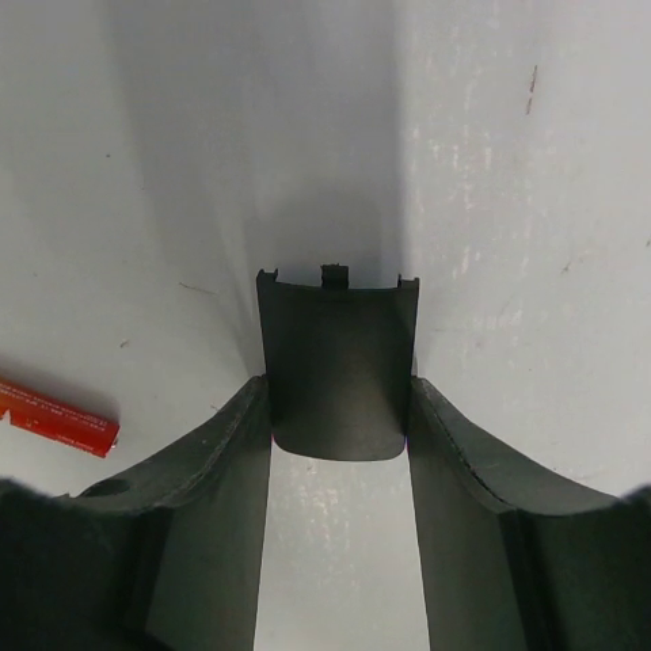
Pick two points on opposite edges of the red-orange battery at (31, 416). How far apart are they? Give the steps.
Actual size ≈ 1.0 cm
Endpoints: (27, 429), (40, 393)
Size in the image = √((40 - 27)² + (429 - 393)²) = 38 px
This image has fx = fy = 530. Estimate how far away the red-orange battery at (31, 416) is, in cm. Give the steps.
Depth = focal length · actual size / size in the image = 530 · 1.0 / 38 = 13.9 cm
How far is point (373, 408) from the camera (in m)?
0.141
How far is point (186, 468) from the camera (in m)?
0.082
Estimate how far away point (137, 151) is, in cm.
11.4
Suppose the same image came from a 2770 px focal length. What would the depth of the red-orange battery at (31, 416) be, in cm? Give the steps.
Depth = focal length · actual size / size in the image = 2770 · 1.0 / 38 = 72.9 cm
